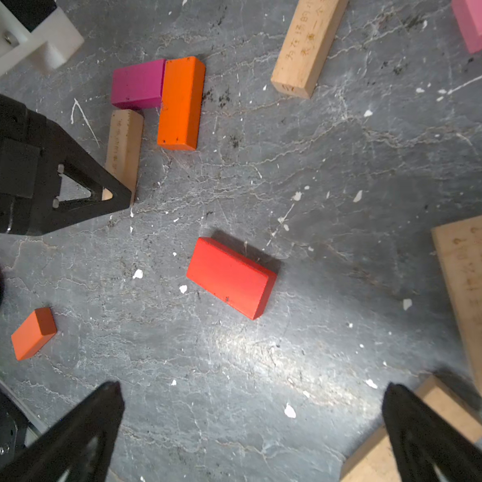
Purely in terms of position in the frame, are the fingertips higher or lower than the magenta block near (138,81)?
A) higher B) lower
B
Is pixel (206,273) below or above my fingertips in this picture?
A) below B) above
B
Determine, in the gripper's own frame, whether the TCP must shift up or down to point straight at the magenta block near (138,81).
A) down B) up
B
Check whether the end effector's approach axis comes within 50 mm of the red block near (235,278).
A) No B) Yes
B
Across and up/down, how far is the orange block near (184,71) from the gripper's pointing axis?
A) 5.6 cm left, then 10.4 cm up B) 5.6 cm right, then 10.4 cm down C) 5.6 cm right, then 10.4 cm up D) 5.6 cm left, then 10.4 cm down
A
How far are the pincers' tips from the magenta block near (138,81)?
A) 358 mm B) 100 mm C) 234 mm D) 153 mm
C
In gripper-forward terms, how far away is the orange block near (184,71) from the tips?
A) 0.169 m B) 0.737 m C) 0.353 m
A
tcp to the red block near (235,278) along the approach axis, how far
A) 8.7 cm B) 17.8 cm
A
